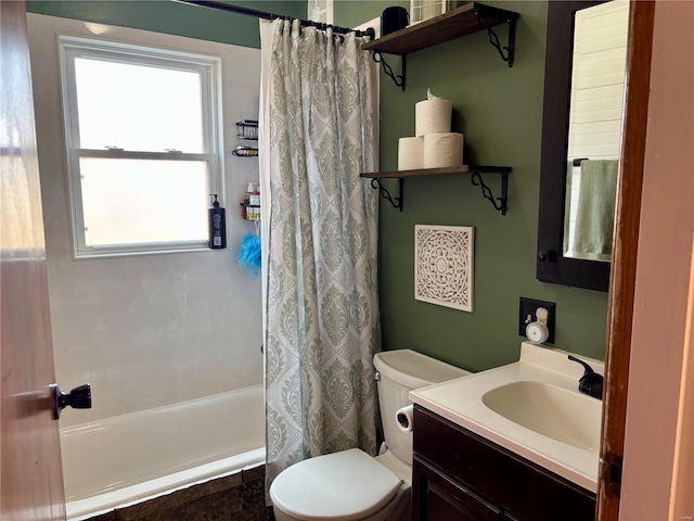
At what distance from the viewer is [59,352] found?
2.51 m

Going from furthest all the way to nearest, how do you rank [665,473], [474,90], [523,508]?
[474,90], [523,508], [665,473]

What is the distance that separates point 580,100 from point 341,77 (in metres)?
1.02

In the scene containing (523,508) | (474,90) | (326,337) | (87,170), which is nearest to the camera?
(523,508)

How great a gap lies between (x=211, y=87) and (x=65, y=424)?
77.4 inches

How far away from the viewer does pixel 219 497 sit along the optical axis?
6.56 ft

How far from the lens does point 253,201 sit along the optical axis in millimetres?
2855

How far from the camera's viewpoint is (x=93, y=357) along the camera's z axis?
2.59 metres

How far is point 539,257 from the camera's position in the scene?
159 centimetres

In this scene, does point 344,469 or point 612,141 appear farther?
point 344,469

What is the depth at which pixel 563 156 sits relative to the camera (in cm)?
150

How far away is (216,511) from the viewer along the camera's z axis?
1994 millimetres

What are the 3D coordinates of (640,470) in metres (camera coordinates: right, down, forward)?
(0.33, 0.23, 0.55)

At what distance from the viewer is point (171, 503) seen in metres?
1.89

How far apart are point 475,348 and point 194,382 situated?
1749 mm

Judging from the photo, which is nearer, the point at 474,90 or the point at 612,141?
the point at 612,141

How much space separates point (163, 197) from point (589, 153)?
2.20 metres

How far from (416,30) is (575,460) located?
4.80ft

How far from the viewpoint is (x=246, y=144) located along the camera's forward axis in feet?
9.45

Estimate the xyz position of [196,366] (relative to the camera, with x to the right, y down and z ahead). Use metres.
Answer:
(-0.88, 0.62, 2.89)

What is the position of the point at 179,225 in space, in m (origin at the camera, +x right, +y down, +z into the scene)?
(-0.96, -0.20, 2.85)

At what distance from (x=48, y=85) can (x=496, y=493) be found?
2542 mm
